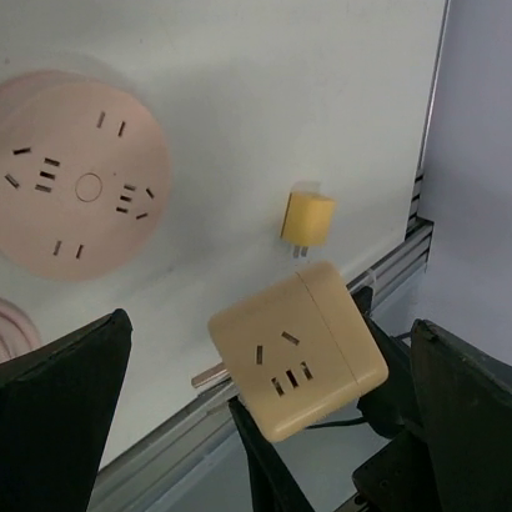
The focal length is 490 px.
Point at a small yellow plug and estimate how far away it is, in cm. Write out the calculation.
Location: (309, 220)
Opposite edges: (285, 220), (327, 230)
Apparent size = √((327 − 285)² + (230 − 220)²) = 43 px
Physical size ≈ 4.0 cm
Depth = focal length × physical size / apparent size = 490 × 4.0 / 43 = 45.6 cm
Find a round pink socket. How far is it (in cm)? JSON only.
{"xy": [65, 191], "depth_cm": 23.1}
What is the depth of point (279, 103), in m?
0.37
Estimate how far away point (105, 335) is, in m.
0.13
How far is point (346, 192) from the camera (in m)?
0.51
